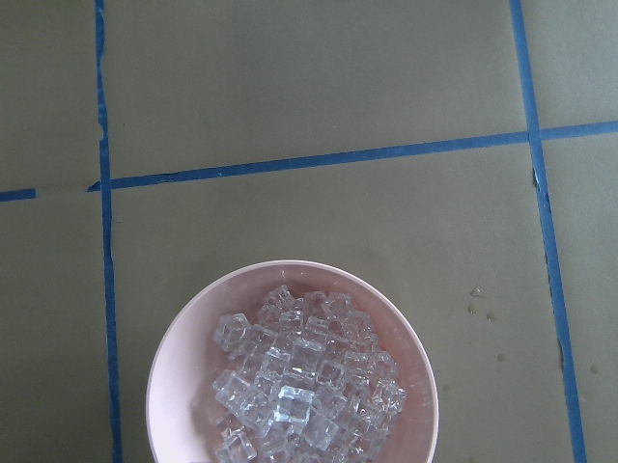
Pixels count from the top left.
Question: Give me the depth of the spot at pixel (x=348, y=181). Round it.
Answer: Roughly 42 centimeters.

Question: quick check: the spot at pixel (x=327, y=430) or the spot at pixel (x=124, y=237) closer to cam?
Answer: Looks like the spot at pixel (x=327, y=430).

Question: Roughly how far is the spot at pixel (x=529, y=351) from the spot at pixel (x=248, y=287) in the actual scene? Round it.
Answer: That's roughly 25 centimeters.

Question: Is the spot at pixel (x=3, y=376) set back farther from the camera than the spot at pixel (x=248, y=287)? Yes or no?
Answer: Yes.

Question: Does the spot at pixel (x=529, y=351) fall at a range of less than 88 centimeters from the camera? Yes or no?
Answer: Yes.

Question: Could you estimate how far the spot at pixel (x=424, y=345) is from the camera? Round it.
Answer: The camera is 40 centimeters from the spot at pixel (x=424, y=345).

